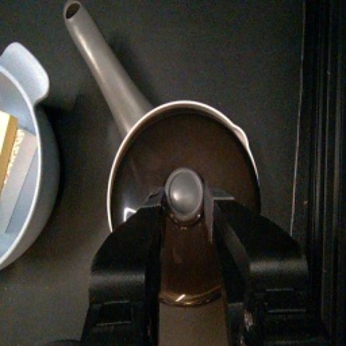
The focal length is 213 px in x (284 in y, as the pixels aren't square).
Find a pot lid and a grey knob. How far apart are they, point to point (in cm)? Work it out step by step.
Pot lid: pixel (146, 161), depth ≈ 14.7 cm
Grey knob: pixel (184, 194), depth ≈ 13.0 cm
Offset across the image ≈ 3.0 cm
Depth offset = 14.7 − 13.0 = 1.7 cm
Distance = √(offset across the image² + depth offset²) = √(3.0² + 1.7²) = 3.4 cm
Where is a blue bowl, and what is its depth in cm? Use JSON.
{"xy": [48, 157], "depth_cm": 17.9}
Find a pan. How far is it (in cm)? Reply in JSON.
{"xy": [102, 69], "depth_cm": 18.8}
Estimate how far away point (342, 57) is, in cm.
20.2
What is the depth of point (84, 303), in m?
0.209
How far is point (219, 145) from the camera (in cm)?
14.5
